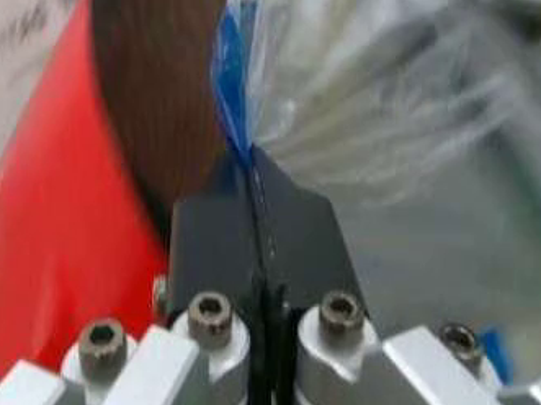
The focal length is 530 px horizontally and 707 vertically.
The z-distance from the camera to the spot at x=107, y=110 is 8 inches.
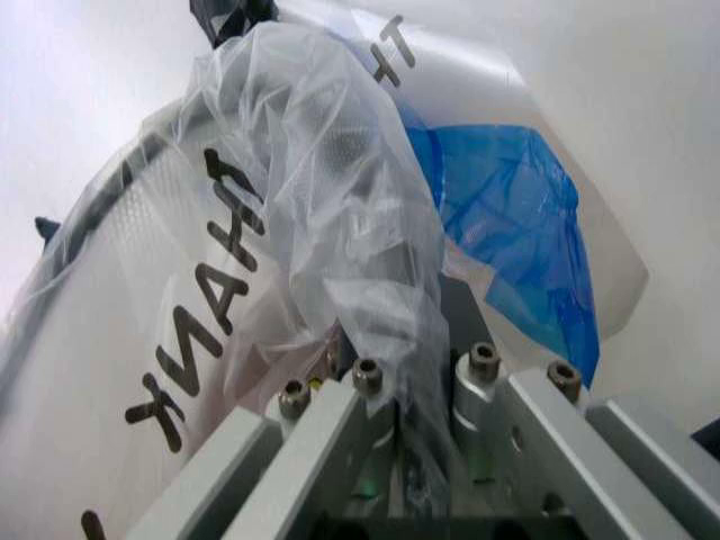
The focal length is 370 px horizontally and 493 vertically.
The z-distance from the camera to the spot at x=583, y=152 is 12 inches.
